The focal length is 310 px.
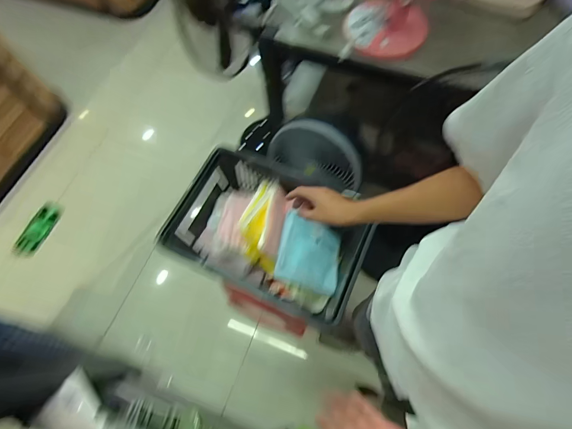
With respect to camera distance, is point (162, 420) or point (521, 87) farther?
point (162, 420)

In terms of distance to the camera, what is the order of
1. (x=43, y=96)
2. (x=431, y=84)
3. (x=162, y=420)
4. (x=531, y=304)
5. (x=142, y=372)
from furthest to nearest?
(x=43, y=96)
(x=142, y=372)
(x=162, y=420)
(x=431, y=84)
(x=531, y=304)

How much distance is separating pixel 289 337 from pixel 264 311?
16.7 centimetres

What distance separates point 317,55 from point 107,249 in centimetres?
198.1

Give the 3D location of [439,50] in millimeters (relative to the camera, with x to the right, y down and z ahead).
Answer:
(400, -428, 821)

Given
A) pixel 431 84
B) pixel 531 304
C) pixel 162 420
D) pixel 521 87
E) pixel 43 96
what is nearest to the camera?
pixel 531 304

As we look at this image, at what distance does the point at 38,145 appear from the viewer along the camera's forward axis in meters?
1.907

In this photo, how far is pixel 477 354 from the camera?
26.9 cm

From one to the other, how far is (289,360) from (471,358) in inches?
50.42

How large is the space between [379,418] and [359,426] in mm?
32

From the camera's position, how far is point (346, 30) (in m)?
0.834

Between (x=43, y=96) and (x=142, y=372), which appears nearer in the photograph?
(x=142, y=372)

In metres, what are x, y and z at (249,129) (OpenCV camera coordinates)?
(-0.253, -0.592, 2.187)

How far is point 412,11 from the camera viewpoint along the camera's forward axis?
0.814 m

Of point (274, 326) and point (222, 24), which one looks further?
point (274, 326)

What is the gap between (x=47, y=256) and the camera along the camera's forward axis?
193.5cm

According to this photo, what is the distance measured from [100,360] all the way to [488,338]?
1.489 meters

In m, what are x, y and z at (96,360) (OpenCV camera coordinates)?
(-0.778, 0.598, 1.285)

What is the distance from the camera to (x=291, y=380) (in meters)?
1.408

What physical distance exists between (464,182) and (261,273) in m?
0.647

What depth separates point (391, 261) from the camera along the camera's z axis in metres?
1.263

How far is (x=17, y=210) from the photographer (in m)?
1.853

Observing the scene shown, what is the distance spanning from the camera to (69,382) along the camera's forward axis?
860 mm
